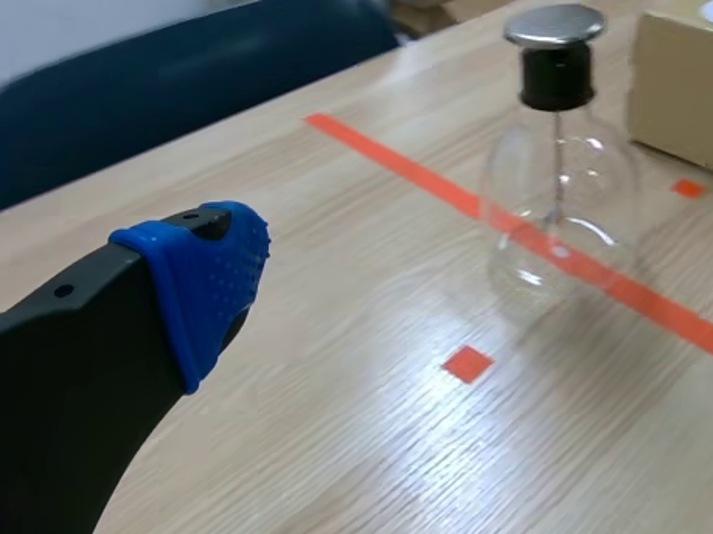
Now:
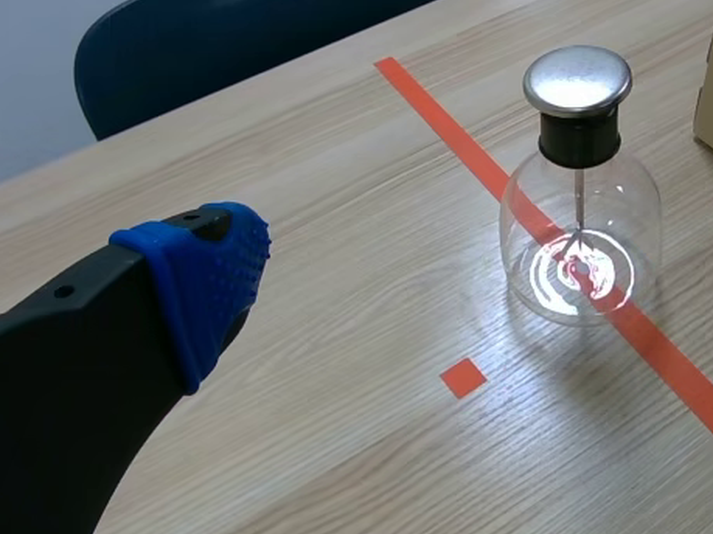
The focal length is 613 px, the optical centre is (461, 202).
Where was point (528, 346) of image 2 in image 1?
[528, 325]
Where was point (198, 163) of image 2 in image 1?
[122, 220]
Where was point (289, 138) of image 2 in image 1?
[225, 187]
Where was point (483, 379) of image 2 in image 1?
[489, 361]
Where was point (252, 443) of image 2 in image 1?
[236, 472]
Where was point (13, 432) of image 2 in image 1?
on the gripper
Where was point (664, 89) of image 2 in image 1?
hidden
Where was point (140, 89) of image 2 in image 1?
[45, 159]
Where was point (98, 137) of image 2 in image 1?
out of view
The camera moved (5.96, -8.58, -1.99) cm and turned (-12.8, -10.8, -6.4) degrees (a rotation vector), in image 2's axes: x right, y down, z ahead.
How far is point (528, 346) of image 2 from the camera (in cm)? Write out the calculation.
Same point in image 1: (528, 325)
Lens distortion: small
With the camera's turn undone = (528, 325) rotated by (12.8, 10.8, 6.4) degrees = (639, 202)
Shift in y = 202 - 346 = -144 px
Pixels from centre = 202 - 202 = 0 px
Depth = (focal length * move down - pixels from centre * move ahead) / shift = (613 * (-8.58) - 0 * (-1.99)) / (-144) = (-5259.54 - 0) / (-144) = -5259.54 / (-144) = 36.5 cm
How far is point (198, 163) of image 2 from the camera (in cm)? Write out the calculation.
Same point in image 1: (122, 220)
Lens distortion: small
With the camera's turn undone = (122, 220) rotated by (12.8, 10.8, 6.4) degrees = (262, 56)
Shift in y = 56 - 163 = -107 px
Pixels from centre = 56 - 202 = -146 px
Depth = (focal length * move down - pixels from centre * move ahead) / shift = (613 * (-8.58) - (-146) * (-1.99)) / (-107) = (-5259.54 - 290.54) / (-107) = -5550.08 / (-107) = 51.9 cm
